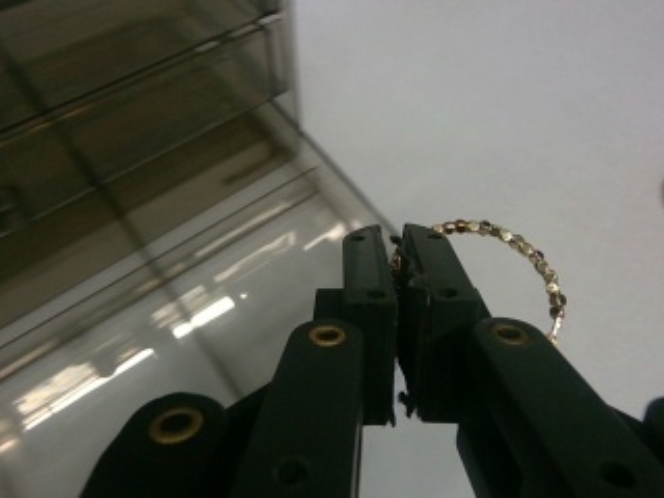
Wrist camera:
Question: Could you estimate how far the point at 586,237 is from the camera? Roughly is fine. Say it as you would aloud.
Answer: Nineteen centimetres.

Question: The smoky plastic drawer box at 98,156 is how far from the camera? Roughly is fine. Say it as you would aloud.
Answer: Fourteen centimetres.

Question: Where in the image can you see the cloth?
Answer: No cloth in view.

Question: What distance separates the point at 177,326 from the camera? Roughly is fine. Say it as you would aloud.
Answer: Seventeen centimetres.

